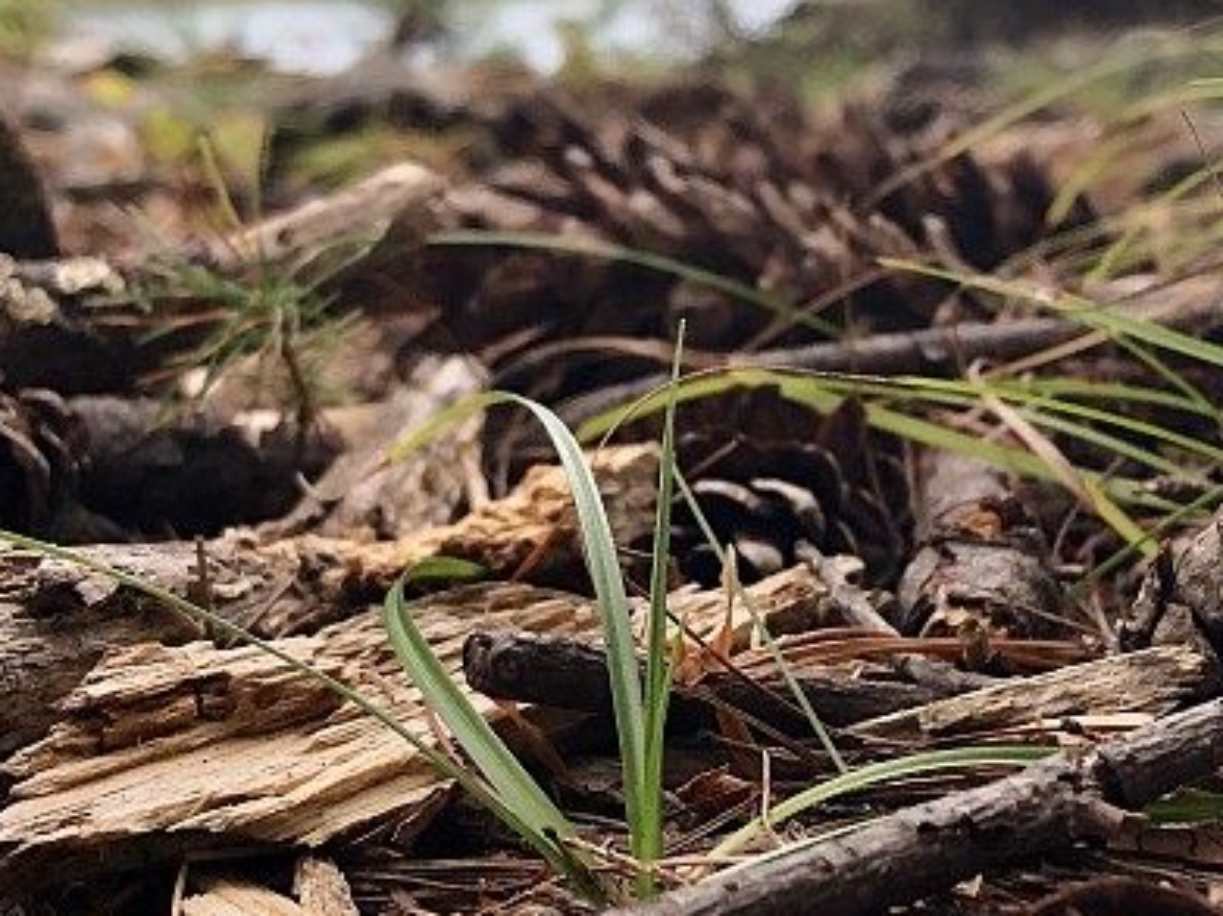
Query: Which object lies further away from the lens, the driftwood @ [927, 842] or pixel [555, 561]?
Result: pixel [555, 561]
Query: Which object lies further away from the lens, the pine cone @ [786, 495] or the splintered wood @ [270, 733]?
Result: the pine cone
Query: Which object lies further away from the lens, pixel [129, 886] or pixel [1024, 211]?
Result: pixel [1024, 211]
